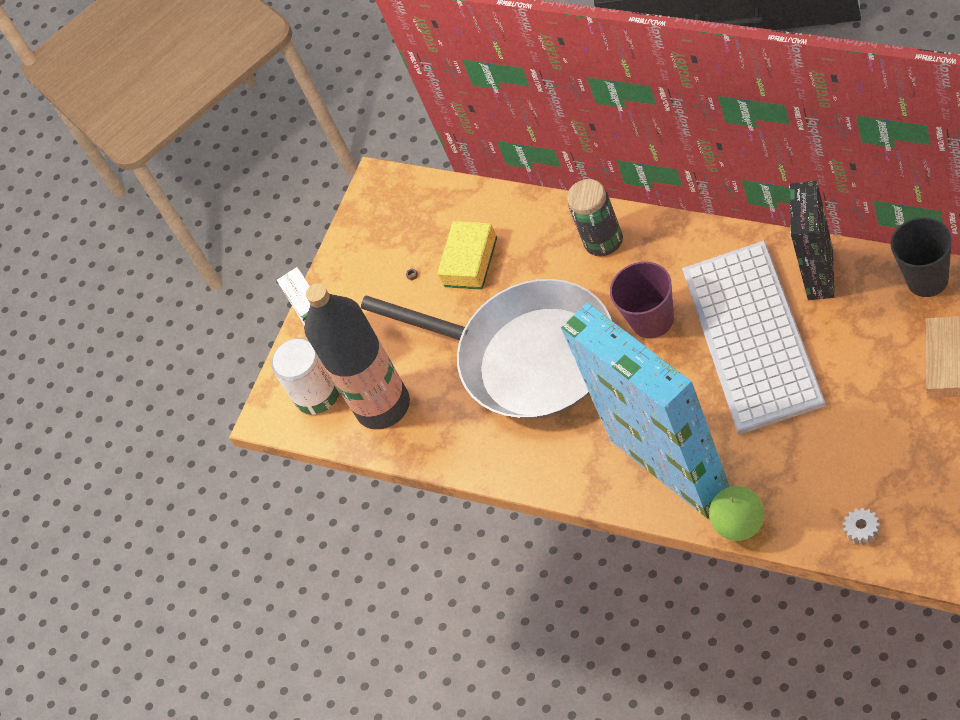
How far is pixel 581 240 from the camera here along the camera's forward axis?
3405 millimetres

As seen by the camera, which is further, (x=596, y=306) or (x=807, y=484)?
(x=596, y=306)

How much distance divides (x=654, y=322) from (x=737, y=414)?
0.189 m

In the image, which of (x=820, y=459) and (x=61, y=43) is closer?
(x=820, y=459)

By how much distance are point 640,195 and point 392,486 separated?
83.1 cm

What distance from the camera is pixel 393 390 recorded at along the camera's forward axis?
10.728ft

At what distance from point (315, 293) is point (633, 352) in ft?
1.568

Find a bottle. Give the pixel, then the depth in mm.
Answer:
(355,359), 3164 mm

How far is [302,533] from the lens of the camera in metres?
4.259

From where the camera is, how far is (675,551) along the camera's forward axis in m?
4.026

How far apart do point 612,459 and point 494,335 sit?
0.296 meters

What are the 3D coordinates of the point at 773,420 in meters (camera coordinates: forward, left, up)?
(3.138, -0.416, -0.086)

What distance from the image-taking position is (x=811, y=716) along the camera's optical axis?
3.791 meters

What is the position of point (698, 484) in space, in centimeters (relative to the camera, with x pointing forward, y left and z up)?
(301.8, -29.8, -17.0)

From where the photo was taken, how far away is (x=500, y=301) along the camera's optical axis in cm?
334.1

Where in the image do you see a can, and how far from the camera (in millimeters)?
(304, 377), 3278 millimeters

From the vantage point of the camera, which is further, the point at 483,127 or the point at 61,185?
the point at 61,185

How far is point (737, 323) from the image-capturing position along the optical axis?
323.0 centimetres

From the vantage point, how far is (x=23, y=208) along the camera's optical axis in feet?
16.073
